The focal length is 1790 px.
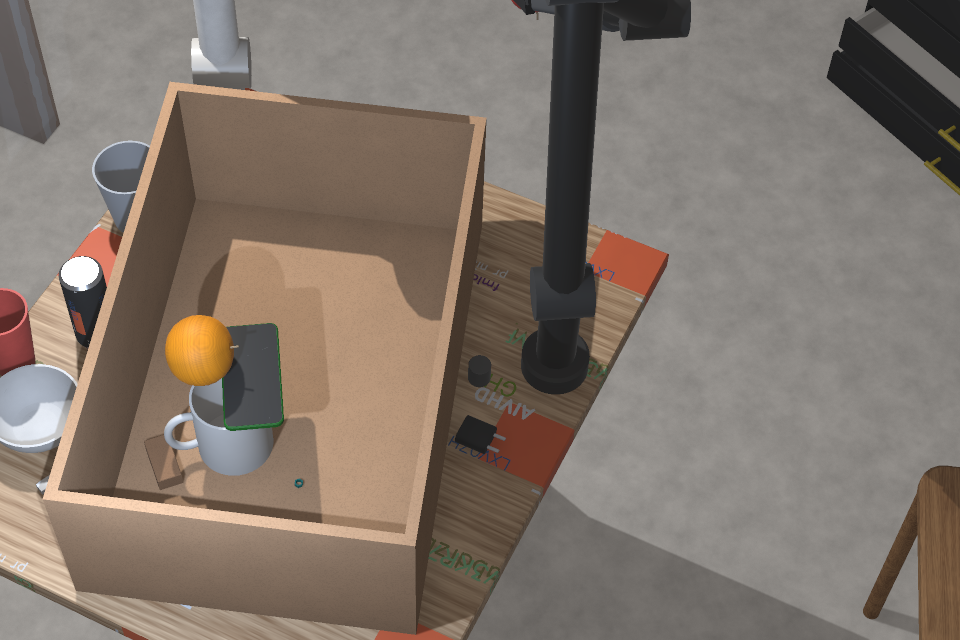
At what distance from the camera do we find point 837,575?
310.3cm

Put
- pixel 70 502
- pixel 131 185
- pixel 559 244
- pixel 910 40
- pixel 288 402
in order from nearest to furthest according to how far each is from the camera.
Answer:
pixel 70 502 → pixel 559 244 → pixel 288 402 → pixel 131 185 → pixel 910 40

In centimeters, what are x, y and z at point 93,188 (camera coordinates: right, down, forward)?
(-76.5, -26.0, 354.6)

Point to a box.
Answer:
(163,462)

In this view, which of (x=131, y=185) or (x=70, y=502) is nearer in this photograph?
(x=70, y=502)

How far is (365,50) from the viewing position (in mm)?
3774

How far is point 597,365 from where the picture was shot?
2.280m

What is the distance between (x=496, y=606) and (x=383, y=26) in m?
1.369

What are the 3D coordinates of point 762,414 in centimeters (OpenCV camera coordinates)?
(51.8, 17.3, 328.6)

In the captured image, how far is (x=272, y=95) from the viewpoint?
2.233 meters

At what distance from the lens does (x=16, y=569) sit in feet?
6.881

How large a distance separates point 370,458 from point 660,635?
3.333 feet

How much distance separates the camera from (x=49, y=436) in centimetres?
219.6

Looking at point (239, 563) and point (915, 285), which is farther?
point (915, 285)

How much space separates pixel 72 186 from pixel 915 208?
5.499 feet

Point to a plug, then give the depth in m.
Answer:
(477, 435), 2.194 m

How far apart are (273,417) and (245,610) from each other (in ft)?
0.737

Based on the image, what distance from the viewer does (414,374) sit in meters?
2.261

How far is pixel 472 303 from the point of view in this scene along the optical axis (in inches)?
91.71
